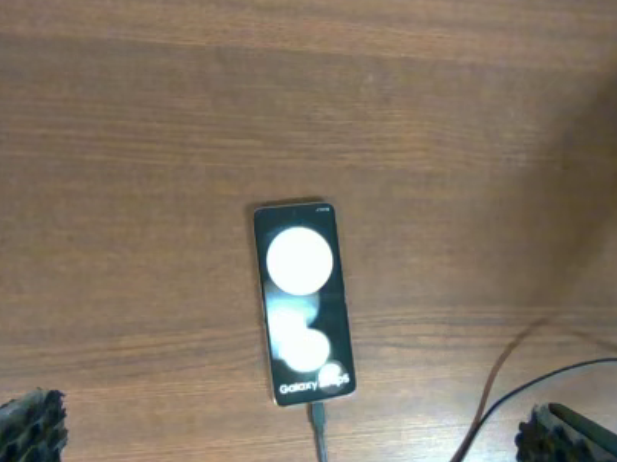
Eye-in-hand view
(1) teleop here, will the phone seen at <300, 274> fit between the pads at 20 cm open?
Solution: Yes
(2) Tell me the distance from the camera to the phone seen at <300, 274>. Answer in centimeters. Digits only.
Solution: 41.9
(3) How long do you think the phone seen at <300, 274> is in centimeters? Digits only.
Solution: 16.4
